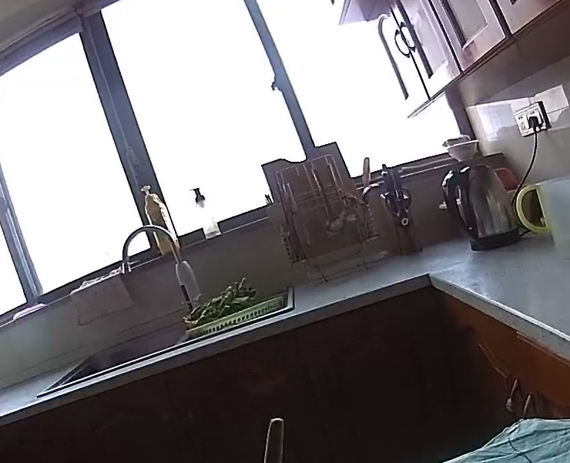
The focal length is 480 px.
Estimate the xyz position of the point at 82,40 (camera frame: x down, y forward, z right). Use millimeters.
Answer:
(-839, 1727, -791)

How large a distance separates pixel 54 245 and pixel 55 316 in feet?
1.03

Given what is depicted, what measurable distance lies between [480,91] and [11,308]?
6.430 feet

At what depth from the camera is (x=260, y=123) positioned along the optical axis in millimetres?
1738

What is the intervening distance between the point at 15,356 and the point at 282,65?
4.987 feet

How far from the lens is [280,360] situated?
3.462 ft

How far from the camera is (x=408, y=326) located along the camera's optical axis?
1051 millimetres

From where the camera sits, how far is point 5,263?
1.77 metres

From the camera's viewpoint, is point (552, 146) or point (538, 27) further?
point (552, 146)

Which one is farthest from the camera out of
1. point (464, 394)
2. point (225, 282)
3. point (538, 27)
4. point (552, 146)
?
point (225, 282)

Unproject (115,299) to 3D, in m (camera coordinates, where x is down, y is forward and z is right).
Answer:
(0.220, 1.584, -0.596)

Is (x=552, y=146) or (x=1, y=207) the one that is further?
(x=1, y=207)

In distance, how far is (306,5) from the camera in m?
1.73

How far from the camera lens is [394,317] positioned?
1053 millimetres

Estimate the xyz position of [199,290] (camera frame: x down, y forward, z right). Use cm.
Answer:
(19.1, 153.3, -27.9)

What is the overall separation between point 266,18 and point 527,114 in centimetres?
100.3

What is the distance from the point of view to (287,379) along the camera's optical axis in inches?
41.58

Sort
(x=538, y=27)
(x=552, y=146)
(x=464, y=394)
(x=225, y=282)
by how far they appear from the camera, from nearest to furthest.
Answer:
1. (x=538, y=27)
2. (x=464, y=394)
3. (x=552, y=146)
4. (x=225, y=282)

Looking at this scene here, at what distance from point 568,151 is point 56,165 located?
1785 millimetres

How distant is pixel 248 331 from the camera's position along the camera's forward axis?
41.77 inches

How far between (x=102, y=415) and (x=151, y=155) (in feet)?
3.31

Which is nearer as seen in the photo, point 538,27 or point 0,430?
point 538,27

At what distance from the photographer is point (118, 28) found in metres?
1.74
